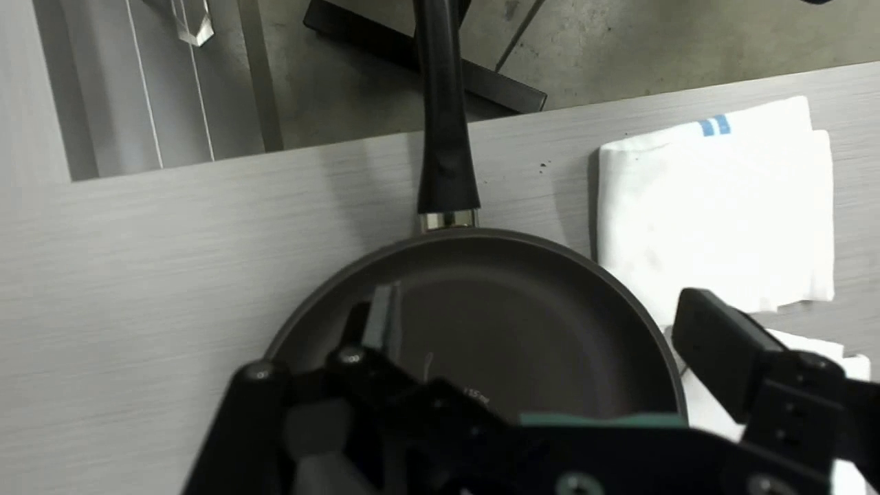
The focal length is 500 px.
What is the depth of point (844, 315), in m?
0.428
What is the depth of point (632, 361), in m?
0.394
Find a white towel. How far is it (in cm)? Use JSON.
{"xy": [716, 184], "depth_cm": 40.0}
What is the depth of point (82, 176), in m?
0.410
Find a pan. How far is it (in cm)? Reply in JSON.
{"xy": [526, 327], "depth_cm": 40.2}
